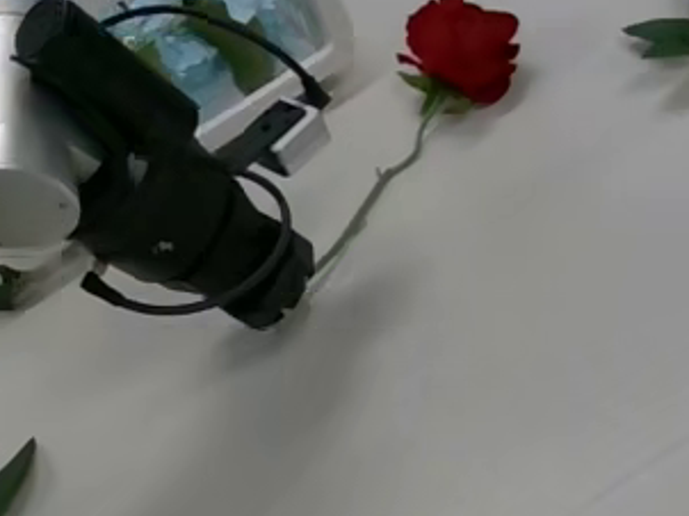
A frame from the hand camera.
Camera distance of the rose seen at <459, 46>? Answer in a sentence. Its depth is about 26.4 in.
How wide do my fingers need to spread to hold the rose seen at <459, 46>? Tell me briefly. 2.5 in wide.
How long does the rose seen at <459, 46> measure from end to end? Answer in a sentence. I'd guess 3.6 in.
